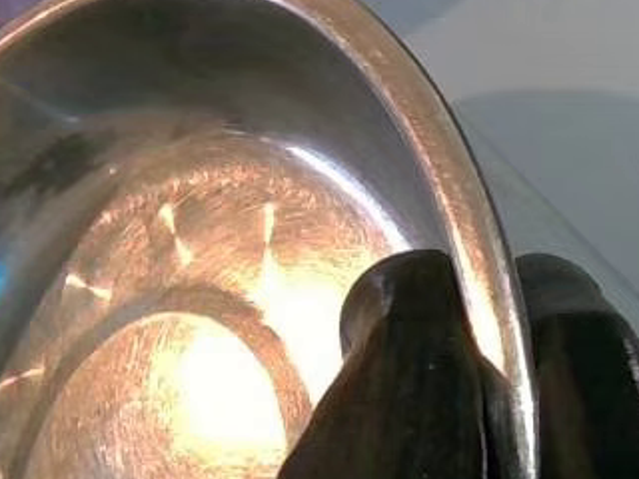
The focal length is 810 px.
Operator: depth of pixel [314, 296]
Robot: 13.2 cm
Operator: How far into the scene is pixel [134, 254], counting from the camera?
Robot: 16.3 cm
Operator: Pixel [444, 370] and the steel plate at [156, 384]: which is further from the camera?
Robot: the steel plate at [156, 384]
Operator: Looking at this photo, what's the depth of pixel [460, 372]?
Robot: 6.8 cm
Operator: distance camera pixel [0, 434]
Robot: 17.1 cm
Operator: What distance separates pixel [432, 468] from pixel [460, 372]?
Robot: 1.0 cm
